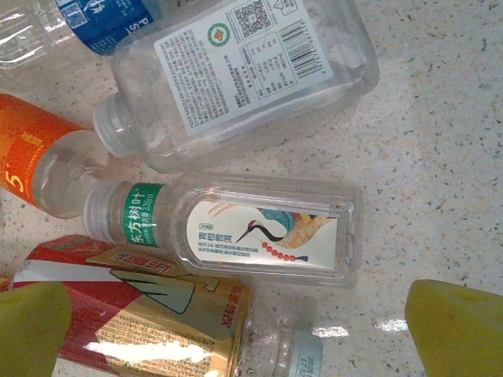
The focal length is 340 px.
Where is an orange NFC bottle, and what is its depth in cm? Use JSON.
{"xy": [38, 154], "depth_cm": 19.1}
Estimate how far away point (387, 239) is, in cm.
21.8
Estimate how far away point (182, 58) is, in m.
0.192
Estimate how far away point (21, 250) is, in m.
0.270
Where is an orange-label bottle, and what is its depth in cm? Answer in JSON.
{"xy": [3, 134], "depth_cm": 20.0}
